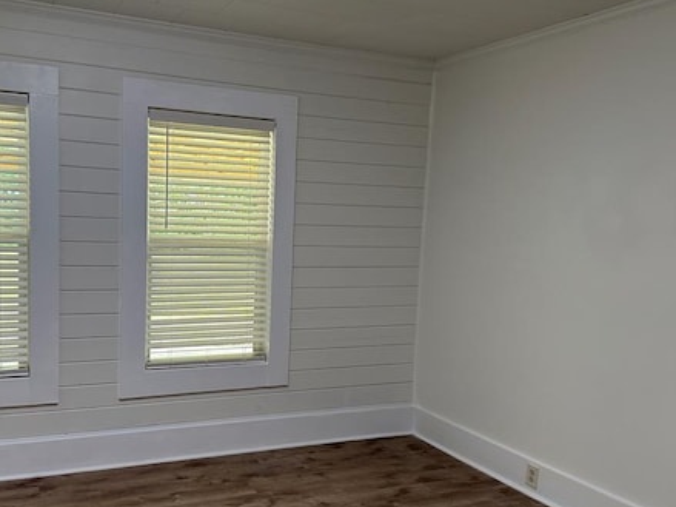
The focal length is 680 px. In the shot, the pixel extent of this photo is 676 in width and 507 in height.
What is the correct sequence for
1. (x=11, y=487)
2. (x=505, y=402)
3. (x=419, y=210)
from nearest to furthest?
(x=11, y=487) → (x=505, y=402) → (x=419, y=210)

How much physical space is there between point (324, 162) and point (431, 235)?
90 centimetres

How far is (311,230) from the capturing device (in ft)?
13.9

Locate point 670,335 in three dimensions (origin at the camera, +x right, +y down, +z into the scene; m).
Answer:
(1.44, 0.36, 3.05)

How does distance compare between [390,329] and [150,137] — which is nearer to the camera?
[150,137]

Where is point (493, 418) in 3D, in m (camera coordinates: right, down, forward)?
(0.91, 0.97, 4.00)

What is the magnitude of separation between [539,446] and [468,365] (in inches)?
27.3

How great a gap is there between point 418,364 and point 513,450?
39.3 inches

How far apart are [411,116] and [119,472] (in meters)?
2.86

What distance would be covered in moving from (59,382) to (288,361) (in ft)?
4.50

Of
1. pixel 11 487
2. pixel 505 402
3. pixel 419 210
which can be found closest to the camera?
pixel 11 487

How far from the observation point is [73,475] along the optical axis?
3537mm

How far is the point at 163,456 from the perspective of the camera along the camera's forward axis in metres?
3.81

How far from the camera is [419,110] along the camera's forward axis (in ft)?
15.0

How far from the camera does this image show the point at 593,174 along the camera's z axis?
3.45 metres

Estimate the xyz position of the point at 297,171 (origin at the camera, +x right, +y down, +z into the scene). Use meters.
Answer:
(-0.25, -0.50, 4.16)

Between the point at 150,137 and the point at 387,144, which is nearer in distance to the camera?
the point at 150,137

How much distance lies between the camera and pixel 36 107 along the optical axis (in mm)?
3416

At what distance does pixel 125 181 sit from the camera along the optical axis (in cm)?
364

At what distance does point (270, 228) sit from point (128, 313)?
989mm

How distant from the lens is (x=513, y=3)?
10.8ft

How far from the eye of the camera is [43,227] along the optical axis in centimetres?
344

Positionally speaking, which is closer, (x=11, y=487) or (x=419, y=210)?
(x=11, y=487)
